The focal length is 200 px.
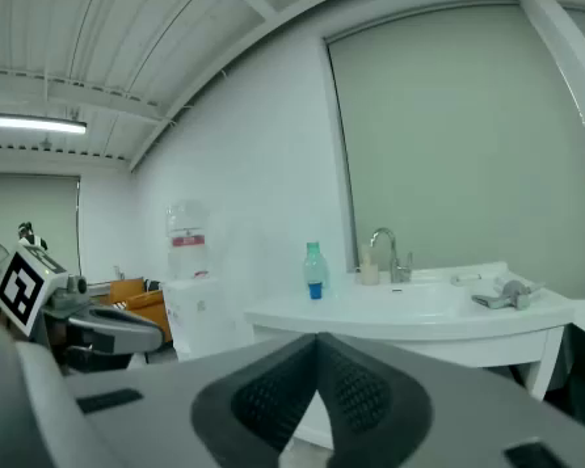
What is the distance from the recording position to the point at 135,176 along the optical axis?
134.98 inches

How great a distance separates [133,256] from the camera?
3501 millimetres

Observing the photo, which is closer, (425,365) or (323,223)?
(425,365)

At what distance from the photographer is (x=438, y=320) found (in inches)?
15.44

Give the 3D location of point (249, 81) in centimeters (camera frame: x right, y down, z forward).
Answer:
(-39.6, -131.0, 145.7)

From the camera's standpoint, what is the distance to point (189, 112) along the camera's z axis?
6.895ft

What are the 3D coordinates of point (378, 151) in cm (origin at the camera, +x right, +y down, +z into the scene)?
(49.4, -48.6, 103.3)

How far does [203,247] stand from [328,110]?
113.9 centimetres

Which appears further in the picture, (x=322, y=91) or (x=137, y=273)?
(x=137, y=273)

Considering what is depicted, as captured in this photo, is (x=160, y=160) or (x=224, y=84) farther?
(x=160, y=160)

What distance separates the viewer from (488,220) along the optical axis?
71.5 cm

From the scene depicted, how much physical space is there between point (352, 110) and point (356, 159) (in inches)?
13.53

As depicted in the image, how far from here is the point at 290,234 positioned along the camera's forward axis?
1.219 metres

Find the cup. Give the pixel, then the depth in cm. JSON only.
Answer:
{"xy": [315, 287], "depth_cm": 81.3}

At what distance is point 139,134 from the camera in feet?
8.583

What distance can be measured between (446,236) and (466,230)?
109 millimetres

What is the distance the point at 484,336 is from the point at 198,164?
232.6cm

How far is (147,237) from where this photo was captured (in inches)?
114.41
